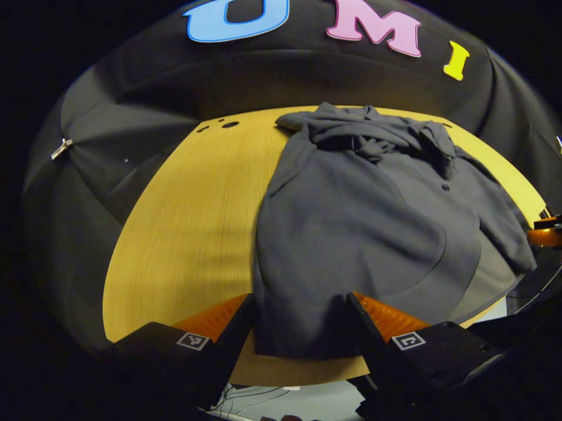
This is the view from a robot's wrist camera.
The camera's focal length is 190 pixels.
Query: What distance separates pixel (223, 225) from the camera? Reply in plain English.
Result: From where the picture was taken, pixel (223, 225) is about 21.5 centimeters away.
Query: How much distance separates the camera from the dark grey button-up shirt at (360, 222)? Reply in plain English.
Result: From where the picture was taken, the dark grey button-up shirt at (360, 222) is about 18.6 centimeters away.
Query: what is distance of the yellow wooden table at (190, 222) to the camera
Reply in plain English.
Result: The range from the camera to the yellow wooden table at (190, 222) is 22.5 centimeters.
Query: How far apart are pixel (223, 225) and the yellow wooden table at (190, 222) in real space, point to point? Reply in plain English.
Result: The direct distance between pixel (223, 225) and the yellow wooden table at (190, 222) works out to 5.1 centimeters.
